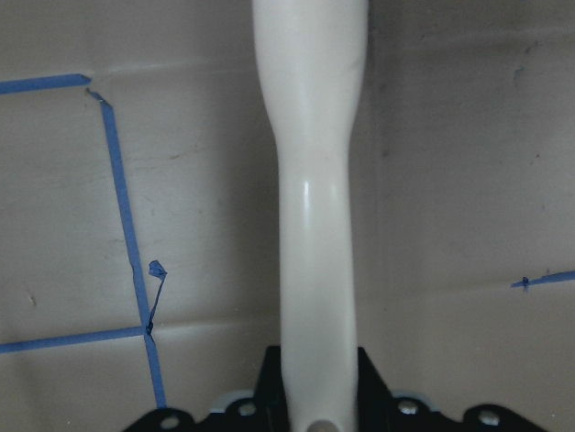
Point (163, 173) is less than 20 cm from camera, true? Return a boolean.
False

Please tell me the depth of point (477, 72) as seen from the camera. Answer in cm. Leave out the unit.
38.8

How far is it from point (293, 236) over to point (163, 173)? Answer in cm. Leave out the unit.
28.1

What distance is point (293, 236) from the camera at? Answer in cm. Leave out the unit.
13.6

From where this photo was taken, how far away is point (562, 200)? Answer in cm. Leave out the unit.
42.4

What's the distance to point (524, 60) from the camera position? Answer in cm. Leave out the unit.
38.9

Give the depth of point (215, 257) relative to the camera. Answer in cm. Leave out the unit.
41.0

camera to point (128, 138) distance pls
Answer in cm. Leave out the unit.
37.9

